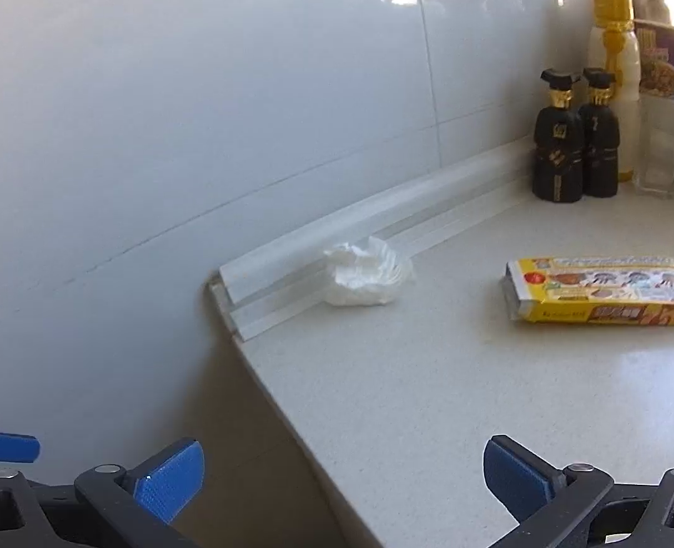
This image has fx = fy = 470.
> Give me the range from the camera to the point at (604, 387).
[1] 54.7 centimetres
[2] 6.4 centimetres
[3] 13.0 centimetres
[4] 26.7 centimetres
[4]
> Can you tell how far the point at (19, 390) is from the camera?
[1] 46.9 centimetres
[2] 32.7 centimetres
[2]
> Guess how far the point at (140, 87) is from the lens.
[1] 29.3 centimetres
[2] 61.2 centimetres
[1]
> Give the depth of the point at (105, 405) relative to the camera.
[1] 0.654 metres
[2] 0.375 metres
[2]
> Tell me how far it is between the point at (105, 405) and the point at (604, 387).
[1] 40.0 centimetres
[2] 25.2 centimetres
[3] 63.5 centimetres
[1]
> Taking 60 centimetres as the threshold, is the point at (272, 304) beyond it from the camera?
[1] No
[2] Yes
[1]
